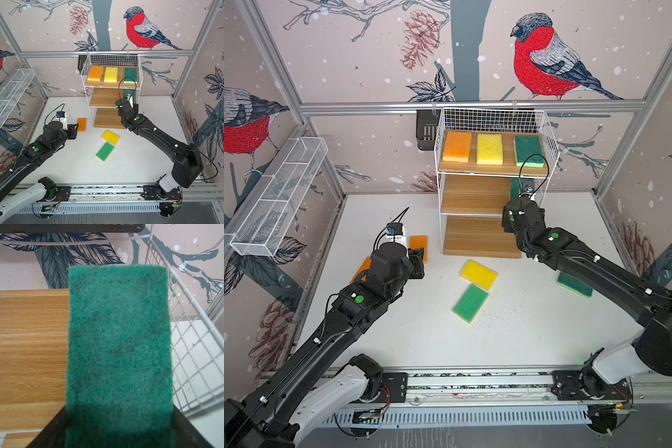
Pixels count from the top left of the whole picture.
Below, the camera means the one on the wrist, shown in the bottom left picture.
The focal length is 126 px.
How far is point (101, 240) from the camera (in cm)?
34.5
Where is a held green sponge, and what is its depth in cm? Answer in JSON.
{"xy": [119, 340], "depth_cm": 8.0}
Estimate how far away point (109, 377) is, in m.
0.079
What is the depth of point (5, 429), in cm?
9.8
